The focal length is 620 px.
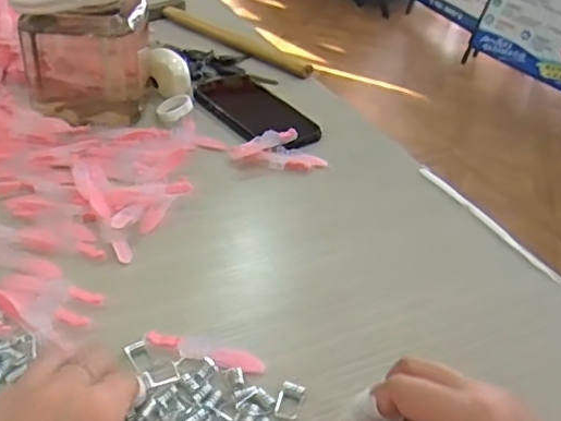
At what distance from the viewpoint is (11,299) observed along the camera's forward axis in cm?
40.2

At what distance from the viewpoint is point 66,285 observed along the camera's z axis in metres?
0.42

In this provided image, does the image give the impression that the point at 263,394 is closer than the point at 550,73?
Yes

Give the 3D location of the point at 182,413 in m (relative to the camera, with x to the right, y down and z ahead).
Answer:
(-0.056, 0.116, 0.351)

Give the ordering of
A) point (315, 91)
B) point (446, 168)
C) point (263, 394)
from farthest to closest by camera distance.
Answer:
point (446, 168) → point (315, 91) → point (263, 394)

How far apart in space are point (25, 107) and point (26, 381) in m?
0.38

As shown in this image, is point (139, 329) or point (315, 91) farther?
point (315, 91)

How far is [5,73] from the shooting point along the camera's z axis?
0.67 m

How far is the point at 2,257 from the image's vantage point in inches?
17.58

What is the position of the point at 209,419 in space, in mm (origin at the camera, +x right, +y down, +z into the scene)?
(-40, 119, 350)

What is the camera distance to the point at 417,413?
0.948ft

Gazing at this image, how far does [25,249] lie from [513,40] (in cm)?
244.7

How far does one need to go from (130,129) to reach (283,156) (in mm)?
154

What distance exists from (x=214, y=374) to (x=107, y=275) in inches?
4.80

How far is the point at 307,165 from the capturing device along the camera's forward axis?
57.6cm

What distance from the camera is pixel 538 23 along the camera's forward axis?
2.43 metres

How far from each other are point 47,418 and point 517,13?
2.63m

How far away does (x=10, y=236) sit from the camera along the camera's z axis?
0.46 metres

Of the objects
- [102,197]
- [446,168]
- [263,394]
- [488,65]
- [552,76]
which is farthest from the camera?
[488,65]

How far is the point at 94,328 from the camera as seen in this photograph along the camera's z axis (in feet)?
1.31

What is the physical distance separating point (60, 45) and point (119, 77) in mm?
152

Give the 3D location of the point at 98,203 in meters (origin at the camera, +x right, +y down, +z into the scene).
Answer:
(-0.146, -0.006, 0.490)

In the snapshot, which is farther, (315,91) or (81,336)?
(315,91)
